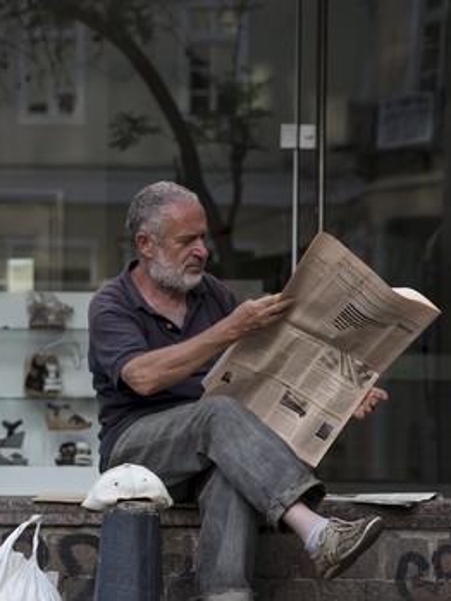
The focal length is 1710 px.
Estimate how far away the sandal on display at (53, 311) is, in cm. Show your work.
Opposite edges: (26, 309), (74, 310)
True size ~ 29.3 cm
Size in pixels = sqrt((74 - 26)**2 + (310 - 309)**2) = 48 px
Distance from the camera = focal length * true size / size in pixels = 1710 * 29.3 / 48 = 1043.8 cm
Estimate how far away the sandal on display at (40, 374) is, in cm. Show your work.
Opposite edges: (43, 352), (43, 397)
True size ~ 27.9 cm
Size in pixels = 397 - 352 = 45 px
Distance from the camera = focal length * true size / size in pixels = 1710 * 27.9 / 45 = 1060.2 cm
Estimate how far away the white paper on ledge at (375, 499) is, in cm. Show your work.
Opposite edges: (325, 498), (438, 498)
True size ~ 39.0 cm
Size in pixels = 438 - 325 = 113 px
Distance from the camera = focal length * true size / size in pixels = 1710 * 39.0 / 113 = 590.2 cm
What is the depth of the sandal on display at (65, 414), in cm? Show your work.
Opposite edges: (45, 422), (91, 422)
True size ~ 28.4 cm
Size in pixels = 91 - 45 = 46 px
Distance from the camera = focal length * true size / size in pixels = 1710 * 28.4 / 46 = 1055.7 cm
